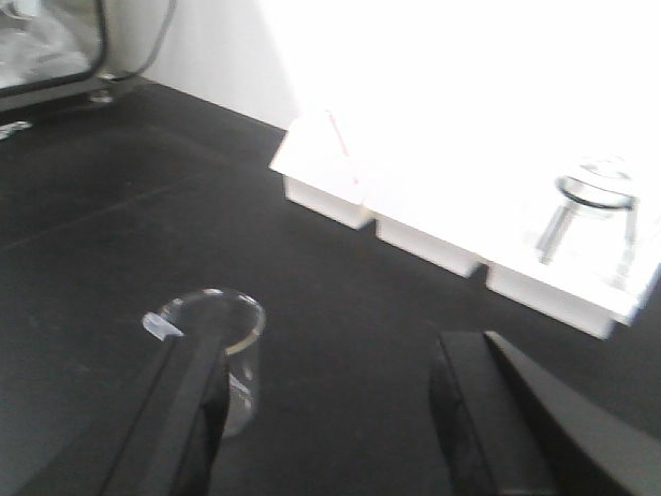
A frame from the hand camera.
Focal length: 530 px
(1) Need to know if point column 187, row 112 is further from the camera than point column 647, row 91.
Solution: Yep.
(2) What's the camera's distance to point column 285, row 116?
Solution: 100.4 centimeters.
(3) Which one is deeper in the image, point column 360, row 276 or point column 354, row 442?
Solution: Point column 360, row 276.
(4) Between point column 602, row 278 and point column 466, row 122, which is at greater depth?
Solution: Point column 466, row 122.
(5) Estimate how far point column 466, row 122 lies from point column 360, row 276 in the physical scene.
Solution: 31.5 centimeters.
